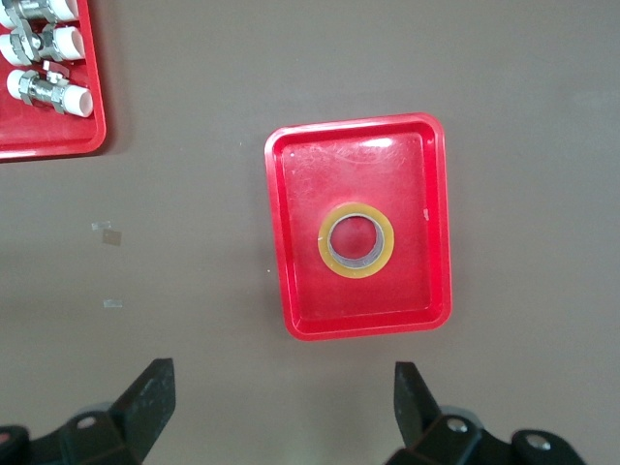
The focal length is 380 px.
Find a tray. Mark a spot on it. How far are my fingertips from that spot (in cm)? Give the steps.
Where the fingertips would meet: at (287, 370), depth ≈ 16.4 cm
Tray: at (310, 291), depth ≈ 61.3 cm
Ahead = object depth − fingertip depth = 61.3 − 16.4 = 44.9 cm
Right of the fingertips ≈ 0.8 cm
Down from the fingertips ≈ 3.3 cm
Straight-line distance = √(ahead² + right² + down²) = √(44.9² + 0.8² + 3.3²) = 45.0 cm
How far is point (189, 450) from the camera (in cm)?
66.1
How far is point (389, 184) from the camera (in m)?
0.58
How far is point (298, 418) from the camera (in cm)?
64.9
